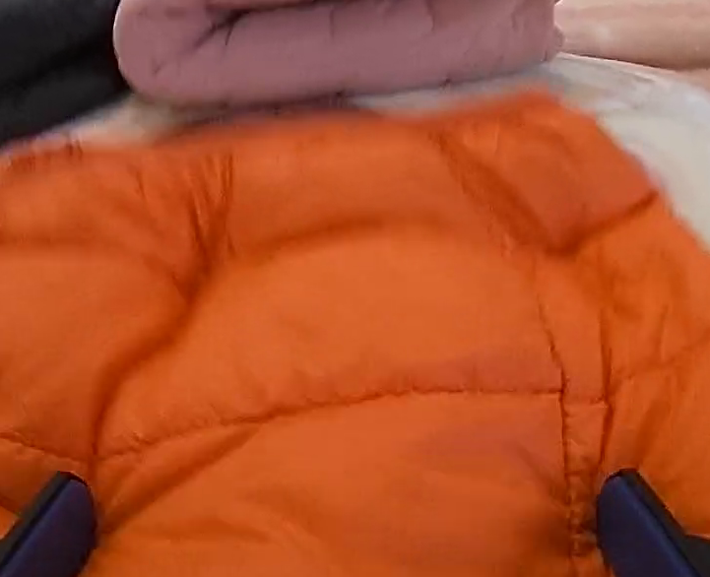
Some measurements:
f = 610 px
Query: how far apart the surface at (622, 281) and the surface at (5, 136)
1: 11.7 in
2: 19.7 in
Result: 1
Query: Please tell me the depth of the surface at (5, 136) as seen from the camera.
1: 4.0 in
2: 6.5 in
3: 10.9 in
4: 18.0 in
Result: 3
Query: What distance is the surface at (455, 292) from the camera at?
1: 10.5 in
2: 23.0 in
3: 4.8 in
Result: 3
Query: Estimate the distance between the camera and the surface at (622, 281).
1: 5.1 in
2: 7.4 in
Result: 1
